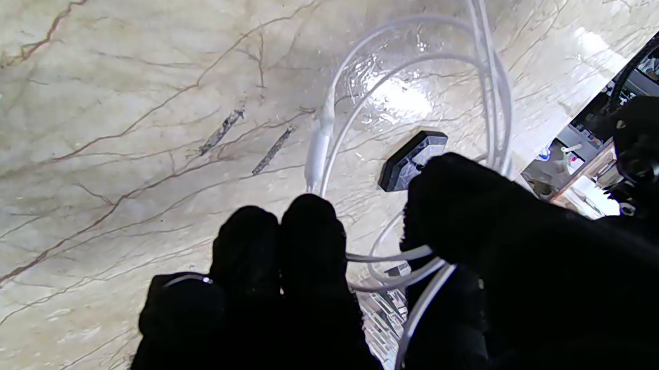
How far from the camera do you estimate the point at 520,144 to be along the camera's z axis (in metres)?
0.712

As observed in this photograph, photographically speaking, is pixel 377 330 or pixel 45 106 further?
pixel 377 330

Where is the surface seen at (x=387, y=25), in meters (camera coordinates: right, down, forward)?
(0.039, -0.107, 0.258)

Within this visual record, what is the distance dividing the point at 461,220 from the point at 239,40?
0.179 metres

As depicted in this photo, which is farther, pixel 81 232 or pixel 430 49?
pixel 430 49

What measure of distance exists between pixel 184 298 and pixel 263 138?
21.1 centimetres

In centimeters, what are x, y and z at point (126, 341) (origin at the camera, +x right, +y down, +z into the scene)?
(-19.9, 15.5, 37.2)

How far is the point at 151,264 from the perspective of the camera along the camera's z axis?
1.016 ft

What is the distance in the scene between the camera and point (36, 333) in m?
0.285

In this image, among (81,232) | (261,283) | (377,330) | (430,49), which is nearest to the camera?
(261,283)

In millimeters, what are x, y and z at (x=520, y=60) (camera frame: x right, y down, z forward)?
(228, -148, 452)

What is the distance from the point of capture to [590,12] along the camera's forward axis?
1.546 ft

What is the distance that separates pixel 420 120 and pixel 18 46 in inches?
13.16

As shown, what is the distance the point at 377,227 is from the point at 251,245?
0.485 meters

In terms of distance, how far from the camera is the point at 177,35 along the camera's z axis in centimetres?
19.3

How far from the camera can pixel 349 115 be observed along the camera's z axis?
1.052 ft

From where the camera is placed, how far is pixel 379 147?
0.395m

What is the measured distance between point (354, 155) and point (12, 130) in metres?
0.262

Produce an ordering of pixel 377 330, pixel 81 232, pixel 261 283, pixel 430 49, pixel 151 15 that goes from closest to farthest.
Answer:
1. pixel 261 283
2. pixel 151 15
3. pixel 81 232
4. pixel 430 49
5. pixel 377 330

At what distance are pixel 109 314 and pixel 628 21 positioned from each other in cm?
78.5

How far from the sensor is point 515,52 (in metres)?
0.424

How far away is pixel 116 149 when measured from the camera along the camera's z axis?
217mm

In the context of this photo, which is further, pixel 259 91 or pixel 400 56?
pixel 400 56
